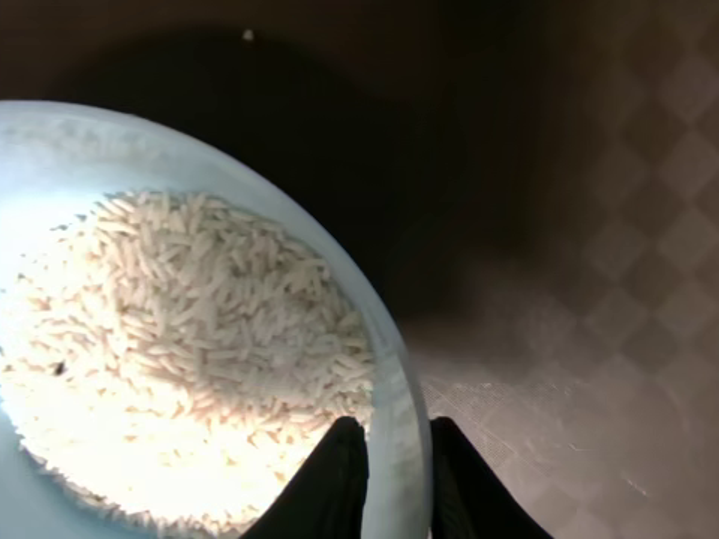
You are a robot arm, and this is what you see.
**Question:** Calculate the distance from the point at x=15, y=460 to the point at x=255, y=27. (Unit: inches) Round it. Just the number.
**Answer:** 5

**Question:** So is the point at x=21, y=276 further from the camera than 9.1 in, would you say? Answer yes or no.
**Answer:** no

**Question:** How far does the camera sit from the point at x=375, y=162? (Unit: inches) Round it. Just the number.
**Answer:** 5

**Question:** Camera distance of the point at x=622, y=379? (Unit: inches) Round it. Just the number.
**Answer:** 5

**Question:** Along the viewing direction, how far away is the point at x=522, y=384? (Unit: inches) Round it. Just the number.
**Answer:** 5

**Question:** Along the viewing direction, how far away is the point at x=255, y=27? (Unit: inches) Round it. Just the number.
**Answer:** 4

